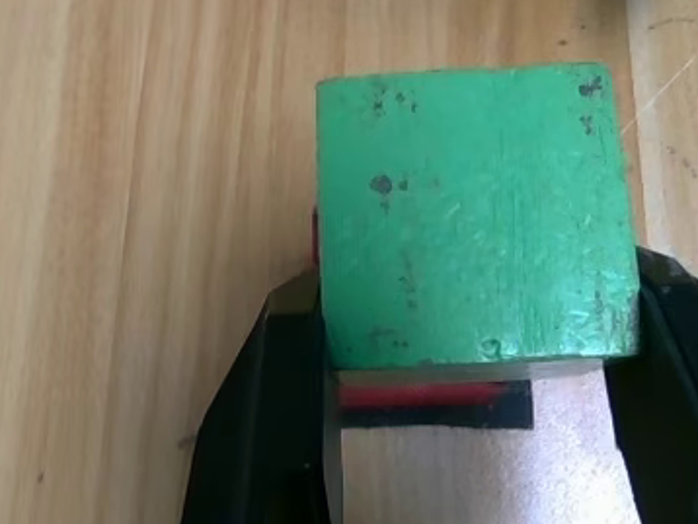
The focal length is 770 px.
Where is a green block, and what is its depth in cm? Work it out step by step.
Pixel: (478, 217)
Edge pixels: (318, 233), (630, 217)
Apparent size = sqrt((630 - 318)**2 + (233 - 217)**2) = 312 px
Physical size ~ 4.5 cm
Distance from the camera = focal length * physical size / apparent size = 770 * 4.5 / 312 = 11.1 cm
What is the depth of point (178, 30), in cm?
22.9
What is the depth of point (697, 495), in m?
0.086
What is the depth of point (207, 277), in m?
0.206
